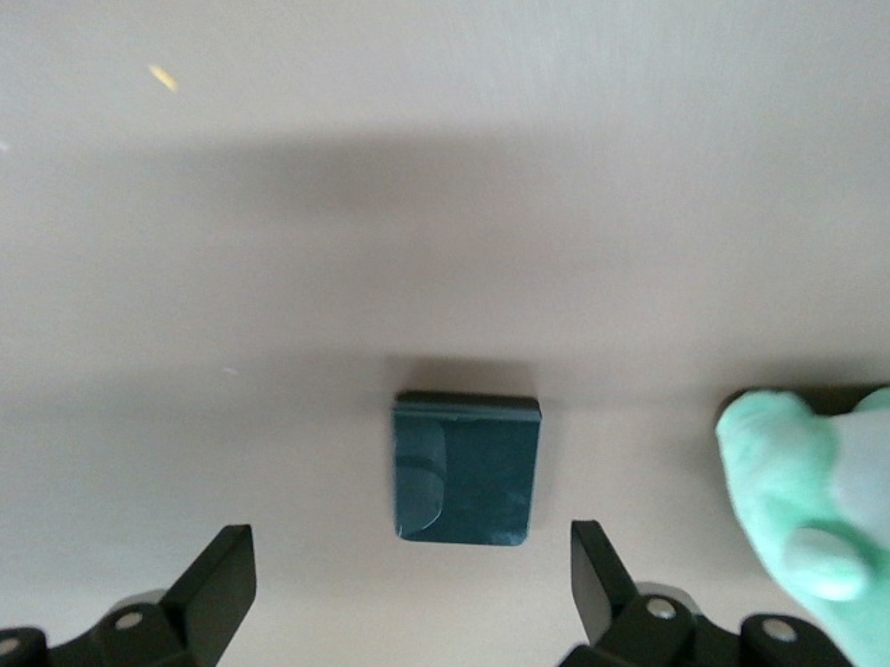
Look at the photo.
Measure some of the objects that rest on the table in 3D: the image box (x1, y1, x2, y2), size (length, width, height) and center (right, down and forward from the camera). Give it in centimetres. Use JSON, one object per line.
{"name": "dark teal box", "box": [392, 392, 541, 546], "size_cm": [7.8, 6.5, 1.7], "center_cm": [1.0, 6.6, 26.3]}

